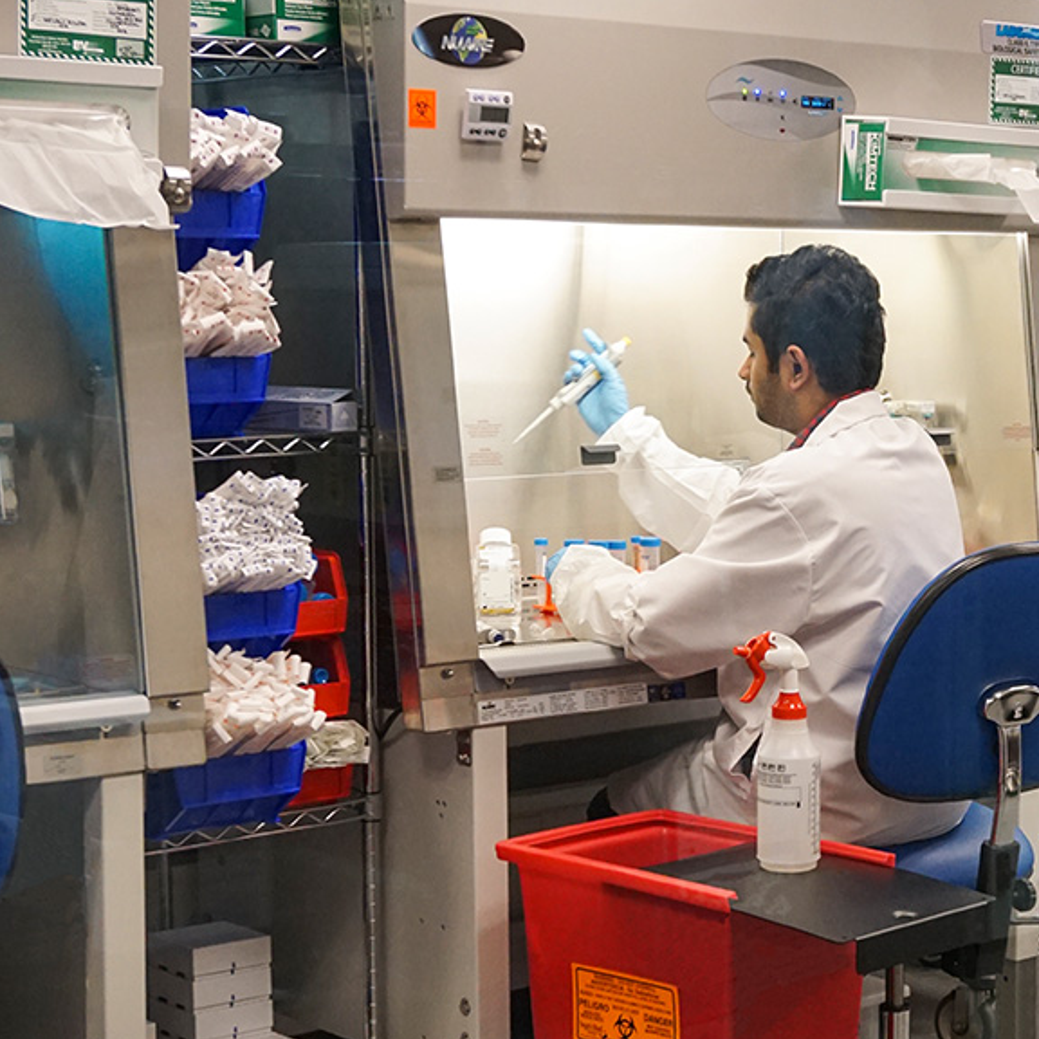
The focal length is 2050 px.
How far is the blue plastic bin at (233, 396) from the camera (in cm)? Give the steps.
Endpoints: (228, 357), (228, 438)
Real size ~ 10.6 cm
Apparent size = 438 - 357 = 81 px
Depth = focal length * real size / apparent size = 2050 * 10.6 / 81 = 268.3 cm
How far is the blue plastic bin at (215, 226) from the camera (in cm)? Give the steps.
Endpoints: (176, 220), (264, 220)
Real size ~ 11.5 cm
Apparent size = 264 - 176 = 88 px
Depth = focal length * real size / apparent size = 2050 * 11.5 / 88 = 267.9 cm
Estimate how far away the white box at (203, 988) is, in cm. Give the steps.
Endpoints: (149, 991), (272, 986)
Real size ~ 17.5 cm
Apparent size = sqrt((272 - 149)**2 + (991 - 986)**2) = 123 px
Depth = focal length * real size / apparent size = 2050 * 17.5 / 123 = 291.7 cm
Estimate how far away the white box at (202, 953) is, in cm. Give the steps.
Endpoints: (147, 957), (271, 941)
Real size ~ 17.9 cm
Apparent size = sqrt((271 - 147)**2 + (957 - 941)**2) = 125 px
Depth = focal length * real size / apparent size = 2050 * 17.9 / 125 = 293.6 cm
